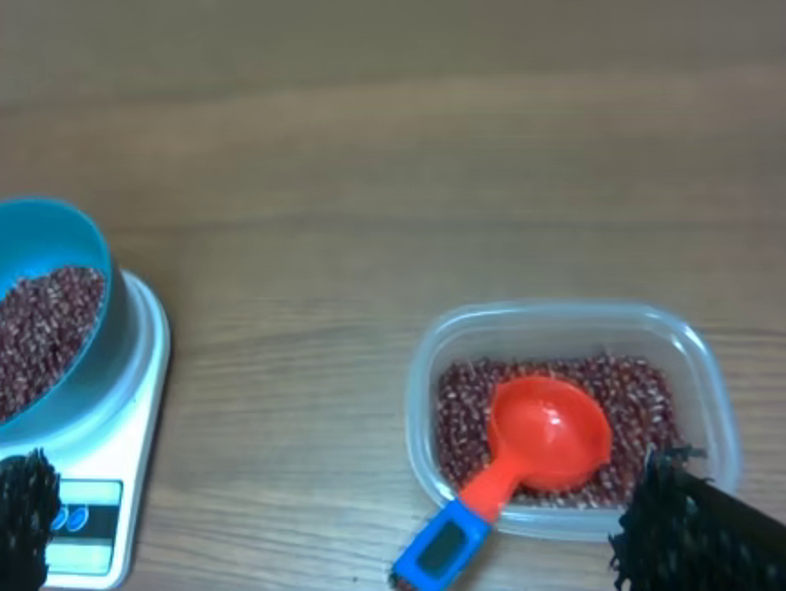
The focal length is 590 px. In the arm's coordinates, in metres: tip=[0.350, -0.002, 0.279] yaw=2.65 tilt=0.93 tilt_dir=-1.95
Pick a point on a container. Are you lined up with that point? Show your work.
Container: at (520, 329)
Spot straight below the gripper: (412, 551)
Gap right in the image ≈ 0.065 m
Gap up in the image ≈ 0.118 m
Image right, in the arm's axes = (cos(yaw), sin(yaw)) = (cos(2.65), sin(2.65)) = (-0.882, 0.472)
Image up, in the arm's axes = (-sin(yaw), cos(yaw)) = (-0.472, -0.882)
Move = gap right · image right + gap up · image up = 0.065 · (-0.882, 0.472) + 0.118 · (-0.472, -0.882) = (-0.113, -0.073) m
Goal = tip + move = (0.350, -0.002) + (-0.113, -0.073) = (0.237, -0.075) m
Distance to move = √((-0.113)² + (-0.073)²) = 0.135 m
Lined up (within 0.02 m)? 0.135 ≥ 0.02, so no
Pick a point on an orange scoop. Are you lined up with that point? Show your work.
Orange scoop: at (547, 421)
Spot straight below the gripper: (412, 551)
Gap right in the image ≈ 0.078 m
Gap up in the image ≈ 0.071 m
Image right, in the arm's axes = (cos(yaw), sin(yaw)) = (cos(2.65), sin(2.65)) = (-0.882, 0.472)
Image up, in the arm's axes = (-sin(yaw), cos(yaw)) = (-0.472, -0.882)
Move = gap right · image right + gap up · image up = 0.078 · (-0.882, 0.472) + 0.071 · (-0.472, -0.882) = (-0.102, -0.026) m
Goal = tip + move = (0.350, -0.002) + (-0.102, -0.026) = (0.248, -0.028) m
Distance to move = √((-0.102)² + (-0.026)²) = 0.105 m
Lined up (within 0.02 m)? 0.105 ≥ 0.02, so no
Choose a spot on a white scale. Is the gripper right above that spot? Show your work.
White scale: at (96, 450)
Spot straight below the gripper: (412, 551)
Gap right in the image ≈ -0.209 m
Gap up in the image ≈ 0.064 m
Image right, in the arm's axes = (cos(yaw), sin(yaw)) = (cos(2.65), sin(2.65)) = (-0.882, 0.472)
Image up, in the arm's axes = (-sin(yaw), cos(yaw)) = (-0.472, -0.882)
Move = gap right · image right + gap up · image up = -0.209 · (-0.882, 0.472) + 0.064 · (-0.472, -0.882) = (0.154, -0.155) m
Goal = tip + move = (0.350, -0.002) + (0.154, -0.155) = (0.504, -0.157) m
Distance to move = √(0.154² + (-0.155)²) = 0.218 m
Lined up (within 0.02 m)? 0.218 ≥ 0.02, so no
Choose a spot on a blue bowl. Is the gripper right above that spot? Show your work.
Blue bowl: at (29, 236)
Spot straight below the gripper: (412, 551)
Gap right in the image ≈ -0.265 m
Gap up in the image ≈ 0.204 m
Image right, in the arm's axes = (cos(yaw), sin(yaw)) = (cos(2.65), sin(2.65)) = (-0.882, 0.472)
Image up, in the arm's axes = (-sin(yaw), cos(yaw)) = (-0.472, -0.882)
Move = gap right · image right + gap up · image up = -0.265 · (-0.882, 0.472) + 0.204 · (-0.472, -0.882) = (0.137, -0.305) m
Goal = tip + move = (0.350, -0.002) + (0.137, -0.305) = (0.487, -0.307) m
Distance to move = √(0.137² + (-0.305)²) = 0.334 m
Lined up (within 0.02 m)? 0.334 ≥ 0.02, so no
